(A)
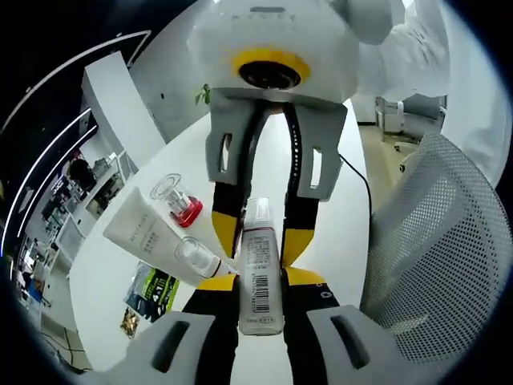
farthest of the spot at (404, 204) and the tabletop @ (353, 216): the tabletop @ (353, 216)
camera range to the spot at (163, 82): 227.6 centimeters
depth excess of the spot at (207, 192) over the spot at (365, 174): 13.3 centimeters
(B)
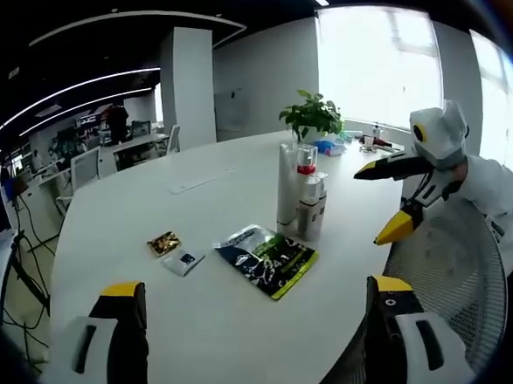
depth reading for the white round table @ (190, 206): 47.7 centimeters
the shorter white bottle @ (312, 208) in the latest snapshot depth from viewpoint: 30.7 centimeters
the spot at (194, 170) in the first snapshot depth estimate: 55.8 centimeters
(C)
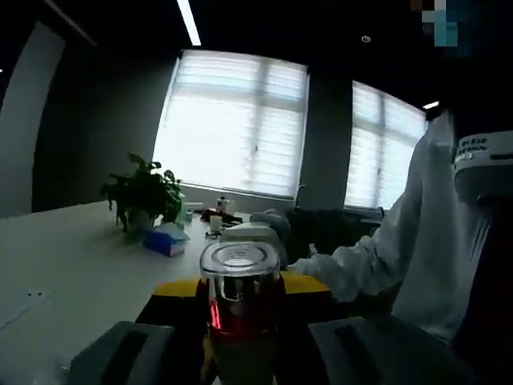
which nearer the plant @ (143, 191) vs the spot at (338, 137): the plant @ (143, 191)
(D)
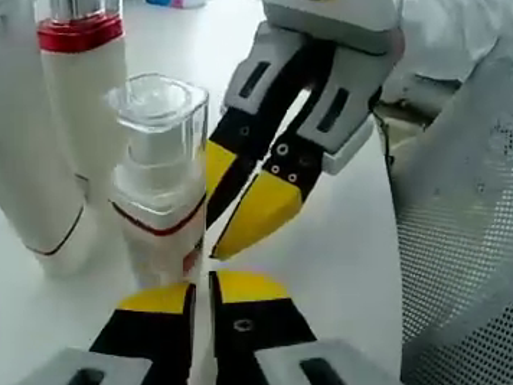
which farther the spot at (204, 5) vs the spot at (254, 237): the spot at (204, 5)
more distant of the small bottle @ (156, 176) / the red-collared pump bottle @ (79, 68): the red-collared pump bottle
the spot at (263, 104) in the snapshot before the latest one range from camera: 235.4 centimeters
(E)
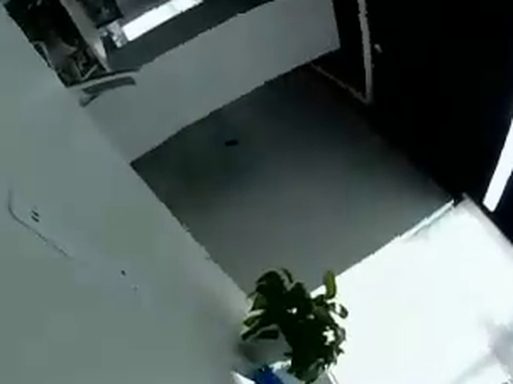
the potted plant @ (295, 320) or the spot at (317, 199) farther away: the spot at (317, 199)
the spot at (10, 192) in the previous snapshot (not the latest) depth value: 9.5 centimeters
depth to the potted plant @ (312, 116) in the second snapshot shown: 98.4 centimeters
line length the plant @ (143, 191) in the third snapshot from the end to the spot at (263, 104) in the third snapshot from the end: 198.4 centimeters
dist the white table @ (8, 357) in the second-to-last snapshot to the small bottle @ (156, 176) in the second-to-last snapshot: 14.5 centimeters
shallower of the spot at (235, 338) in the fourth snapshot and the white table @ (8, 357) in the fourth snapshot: the spot at (235, 338) in the fourth snapshot
